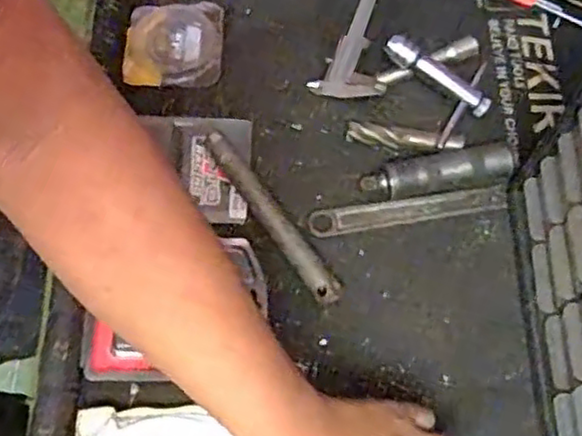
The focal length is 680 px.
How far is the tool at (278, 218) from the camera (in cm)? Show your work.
Opposite edges: (208, 133), (335, 301)
Actual size across the view ~ 18.1 cm
Size in the image = sqrt((335 - 208)**2 + (301 - 133)**2) = 211 px
Depth = focal length * actual size / size in the image = 680 * 18.1 / 211 = 58.3 cm
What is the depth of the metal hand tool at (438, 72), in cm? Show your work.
Opposite edges: (386, 41), (490, 106)
Actual size across the view ~ 11.4 cm
Size in the image = sqrt((490 - 386)**2 + (106 - 41)**2) = 123 px
Depth = focal length * actual size / size in the image = 680 * 11.4 / 123 = 63.0 cm
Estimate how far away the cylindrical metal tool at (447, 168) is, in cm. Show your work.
Opposite edges: (359, 183), (515, 164)
Actual size across the view ~ 13.7 cm
Size in the image = sqrt((515 - 359)**2 + (183 - 164)**2) = 157 px
Depth = focal length * actual size / size in the image = 680 * 13.7 / 157 = 59.3 cm
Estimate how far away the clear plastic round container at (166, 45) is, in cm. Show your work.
Opposite edges: (124, 44), (223, 44)
Actual size across the view ~ 9.7 cm
Size in the image = 223 - 124 = 99 px
Depth = focal length * actual size / size in the image = 680 * 9.7 / 99 = 66.6 cm
